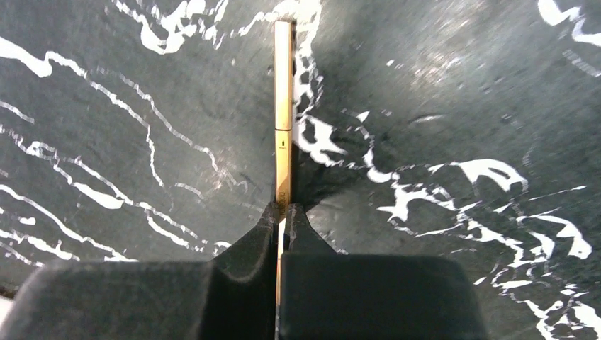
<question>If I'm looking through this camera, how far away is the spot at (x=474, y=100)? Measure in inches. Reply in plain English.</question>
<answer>That's 4.5 inches.</answer>
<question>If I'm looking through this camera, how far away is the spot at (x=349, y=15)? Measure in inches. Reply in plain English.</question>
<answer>That's 4.2 inches.</answer>
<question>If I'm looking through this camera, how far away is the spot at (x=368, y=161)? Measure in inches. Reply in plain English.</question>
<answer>That's 5.2 inches.</answer>
